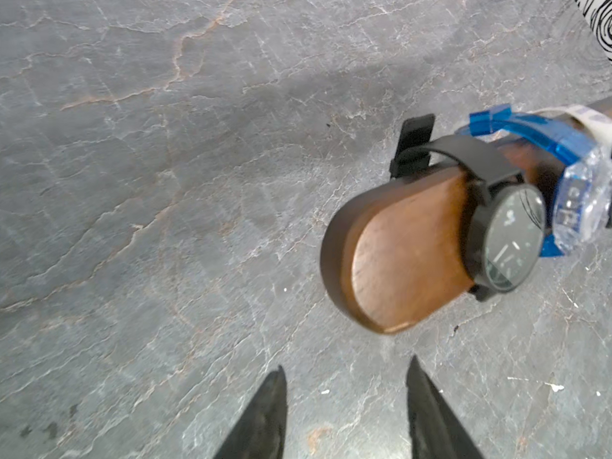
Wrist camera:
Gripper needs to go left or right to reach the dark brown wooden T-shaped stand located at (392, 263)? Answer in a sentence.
It's right for the dark brown wooden T-shaped stand.
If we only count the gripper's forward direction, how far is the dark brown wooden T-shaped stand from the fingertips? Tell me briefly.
Roughly 26 millimetres.
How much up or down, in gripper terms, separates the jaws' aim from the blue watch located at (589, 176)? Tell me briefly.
Just 35 millimetres up.
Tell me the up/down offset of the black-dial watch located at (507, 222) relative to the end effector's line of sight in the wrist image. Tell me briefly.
25 millimetres up relative to the gripper axis.
